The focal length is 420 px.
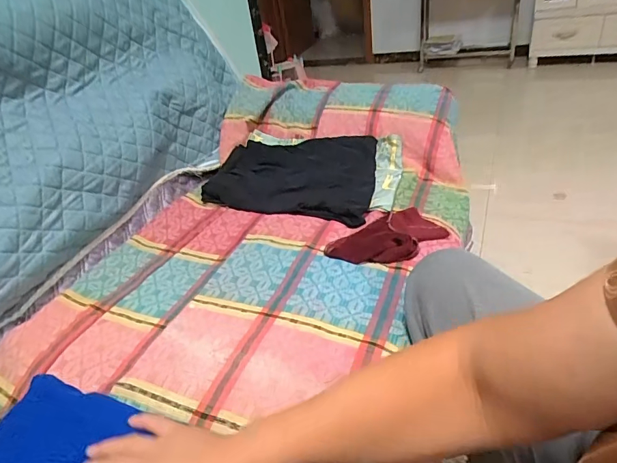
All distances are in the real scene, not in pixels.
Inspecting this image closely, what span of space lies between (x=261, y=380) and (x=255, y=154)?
0.611 m

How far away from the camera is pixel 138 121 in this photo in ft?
2.855

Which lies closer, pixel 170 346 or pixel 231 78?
pixel 170 346

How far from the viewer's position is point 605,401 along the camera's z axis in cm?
25.8

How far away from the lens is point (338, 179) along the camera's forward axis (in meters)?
0.865

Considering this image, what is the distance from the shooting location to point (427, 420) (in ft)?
1.113

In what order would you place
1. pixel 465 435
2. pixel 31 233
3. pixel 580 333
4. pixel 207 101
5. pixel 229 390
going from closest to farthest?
pixel 580 333, pixel 465 435, pixel 229 390, pixel 31 233, pixel 207 101

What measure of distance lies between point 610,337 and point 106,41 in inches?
39.44

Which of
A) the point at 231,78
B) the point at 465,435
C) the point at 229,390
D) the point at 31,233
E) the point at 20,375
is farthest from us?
the point at 231,78

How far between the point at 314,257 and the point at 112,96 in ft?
1.768

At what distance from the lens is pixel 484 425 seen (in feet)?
1.064

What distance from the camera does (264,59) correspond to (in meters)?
1.981

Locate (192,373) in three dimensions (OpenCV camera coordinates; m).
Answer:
(-0.152, 0.186, 0.557)

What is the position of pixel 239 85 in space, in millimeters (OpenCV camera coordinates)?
(-190, -403, 1173)

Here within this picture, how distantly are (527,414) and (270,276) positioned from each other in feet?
1.516

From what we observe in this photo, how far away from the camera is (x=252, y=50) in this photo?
1.976m

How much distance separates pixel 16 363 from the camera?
61.2 centimetres

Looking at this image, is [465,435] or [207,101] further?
[207,101]

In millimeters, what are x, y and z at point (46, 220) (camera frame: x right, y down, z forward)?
(-425, -18, 689)

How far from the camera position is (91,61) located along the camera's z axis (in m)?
0.865

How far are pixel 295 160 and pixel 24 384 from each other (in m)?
0.649

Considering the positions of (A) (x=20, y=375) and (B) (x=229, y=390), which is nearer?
(B) (x=229, y=390)

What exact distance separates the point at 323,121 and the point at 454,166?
1.108 ft
